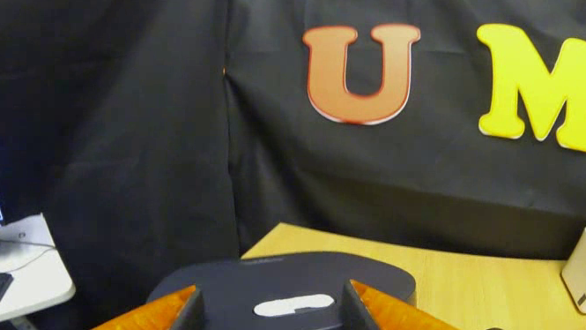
Operator: Pixel (498, 193) or pixel (404, 243): which one is nearer the camera?
Options: pixel (404, 243) | pixel (498, 193)
Robot: pixel (498, 193)
Operator: Work out how far pixel (463, 266) is from the camera's viewpoint.
Options: 294.3 centimeters | 93.5 centimeters | 52.7 centimeters | 165.9 centimeters
Robot: 52.7 centimeters
Operator: Is it pixel (164, 313) or pixel (279, 245) that's farther from the camera?
Options: pixel (279, 245) | pixel (164, 313)
Robot: pixel (279, 245)
Operator: Need depth of pixel (103, 77) from the camera.
Options: 31.0 centimeters | 124.8 centimeters | 15.4 centimeters | 62.2 centimeters
Robot: 62.2 centimeters
